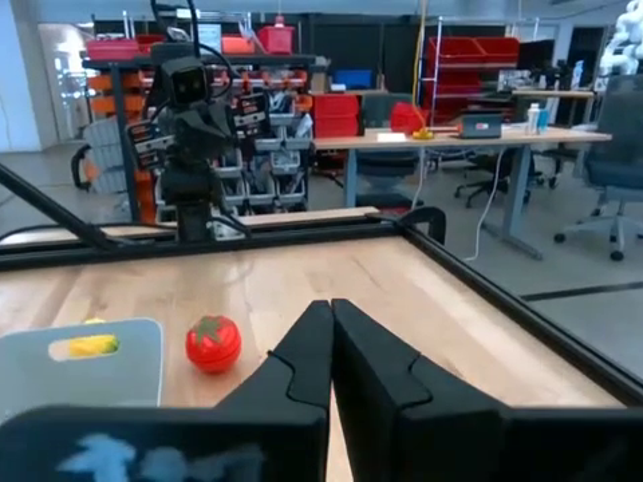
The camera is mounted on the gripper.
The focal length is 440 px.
Which is nearer to the camera, would you say: the spot at pixel (555, 177) or the spot at pixel (632, 172)?
(A) the spot at pixel (632, 172) (B) the spot at pixel (555, 177)
(A)
Camera-to-spot at pixel (138, 62) range?
(A) 3.47 m (B) 1.28 m (C) 2.10 m
(C)
As seen in the photo, which lies farther from the camera: the spot at pixel (532, 216) or the spot at pixel (50, 332)?
(A) the spot at pixel (532, 216) (B) the spot at pixel (50, 332)
(A)
From where this photo was taken, how far away is the spot at pixel (462, 58)?
(A) 7.72 m (B) 14.49 m (C) 27.18 m (D) 4.12 m
(D)
